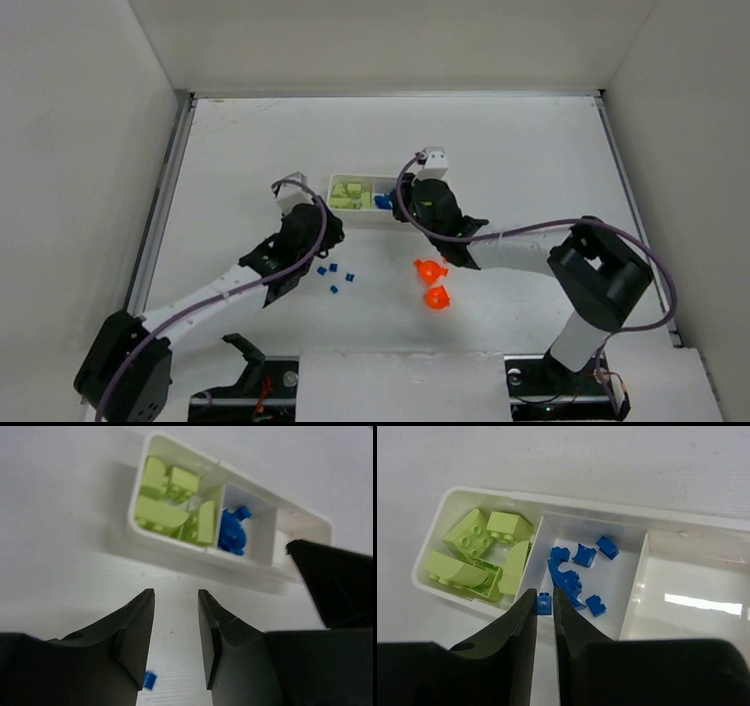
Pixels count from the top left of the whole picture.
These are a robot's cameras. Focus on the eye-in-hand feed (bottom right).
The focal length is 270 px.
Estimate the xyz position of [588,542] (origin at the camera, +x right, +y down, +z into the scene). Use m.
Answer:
(0.023, -0.021, 0.249)

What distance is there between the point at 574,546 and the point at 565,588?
0.050m

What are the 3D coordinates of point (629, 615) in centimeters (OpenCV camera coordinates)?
(4.8, 3.6, 20.2)

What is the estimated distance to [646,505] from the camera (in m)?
0.247

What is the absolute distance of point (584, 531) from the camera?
0.773 feet

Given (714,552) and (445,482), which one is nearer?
(714,552)

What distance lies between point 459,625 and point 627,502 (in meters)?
0.207

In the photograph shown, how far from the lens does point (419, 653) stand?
0.033 m

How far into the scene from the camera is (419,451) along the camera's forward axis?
0.378 metres

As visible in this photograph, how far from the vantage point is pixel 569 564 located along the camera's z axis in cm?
25.1

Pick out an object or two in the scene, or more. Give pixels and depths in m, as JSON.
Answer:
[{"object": "white tray", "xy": [634, 589], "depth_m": 0.201}]

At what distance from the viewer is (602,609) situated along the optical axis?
0.734 ft

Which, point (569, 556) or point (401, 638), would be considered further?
point (401, 638)

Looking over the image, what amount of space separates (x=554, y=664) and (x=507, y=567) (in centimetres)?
9.2

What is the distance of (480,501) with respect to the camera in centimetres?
25.2

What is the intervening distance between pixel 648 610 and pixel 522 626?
0.495 feet

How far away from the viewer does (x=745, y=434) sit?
0.235 meters

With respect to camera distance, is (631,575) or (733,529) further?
(631,575)
